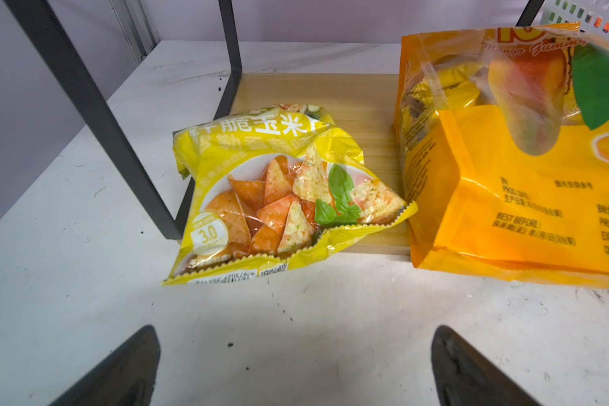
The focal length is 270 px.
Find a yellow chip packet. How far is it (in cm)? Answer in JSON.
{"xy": [290, 199], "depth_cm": 13.9}
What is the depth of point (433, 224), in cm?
13.4
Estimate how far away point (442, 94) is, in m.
0.154
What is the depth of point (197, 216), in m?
0.127
